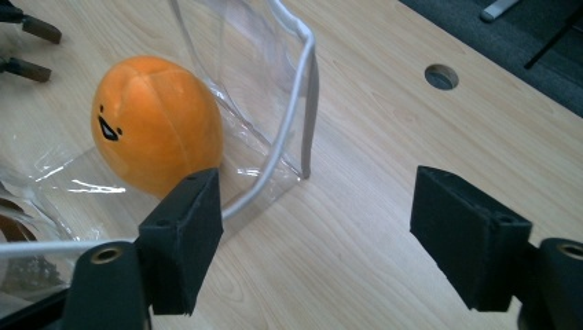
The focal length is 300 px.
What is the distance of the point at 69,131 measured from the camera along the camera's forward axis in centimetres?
36.6

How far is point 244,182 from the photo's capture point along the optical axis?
34.7cm

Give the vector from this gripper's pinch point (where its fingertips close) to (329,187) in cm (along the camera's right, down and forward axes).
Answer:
(3.6, 2.0, 23.6)

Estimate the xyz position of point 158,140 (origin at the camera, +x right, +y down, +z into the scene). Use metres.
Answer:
(-0.106, -0.019, 0.239)

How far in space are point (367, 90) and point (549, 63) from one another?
1.372m

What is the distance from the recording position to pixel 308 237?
12.68 inches

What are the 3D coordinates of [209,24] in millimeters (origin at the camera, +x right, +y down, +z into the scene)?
(-125, -216, 456)

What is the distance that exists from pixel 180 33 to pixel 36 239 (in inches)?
12.68

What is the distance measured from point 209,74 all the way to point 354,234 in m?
0.284

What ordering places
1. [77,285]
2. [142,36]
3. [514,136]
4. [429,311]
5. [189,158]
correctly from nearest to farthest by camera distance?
[77,285], [189,158], [429,311], [514,136], [142,36]

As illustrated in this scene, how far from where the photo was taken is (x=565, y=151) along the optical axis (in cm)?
38.1

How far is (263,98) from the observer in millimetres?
399

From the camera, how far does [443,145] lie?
37.9cm

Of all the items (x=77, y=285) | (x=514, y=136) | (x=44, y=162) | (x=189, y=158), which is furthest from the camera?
(x=514, y=136)

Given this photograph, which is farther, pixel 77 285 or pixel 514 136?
pixel 514 136

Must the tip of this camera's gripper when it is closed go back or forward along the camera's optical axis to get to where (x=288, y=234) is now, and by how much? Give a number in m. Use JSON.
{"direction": "forward", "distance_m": 0.210}

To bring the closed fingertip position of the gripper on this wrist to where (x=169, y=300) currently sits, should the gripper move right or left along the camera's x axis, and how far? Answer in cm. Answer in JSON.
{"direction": "left", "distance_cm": 3.8}

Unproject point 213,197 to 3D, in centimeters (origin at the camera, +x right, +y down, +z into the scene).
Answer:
(-2.4, 1.0, 9.3)

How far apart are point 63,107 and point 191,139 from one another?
0.810 ft

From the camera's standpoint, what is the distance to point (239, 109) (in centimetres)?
38.9

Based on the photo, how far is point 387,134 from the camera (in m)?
0.383

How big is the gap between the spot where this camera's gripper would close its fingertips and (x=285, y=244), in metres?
0.221

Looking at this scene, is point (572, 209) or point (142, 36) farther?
point (142, 36)

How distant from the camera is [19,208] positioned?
323 mm

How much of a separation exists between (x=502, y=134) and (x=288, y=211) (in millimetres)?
300

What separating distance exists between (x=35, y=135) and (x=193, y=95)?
0.254 m

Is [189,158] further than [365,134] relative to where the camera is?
No
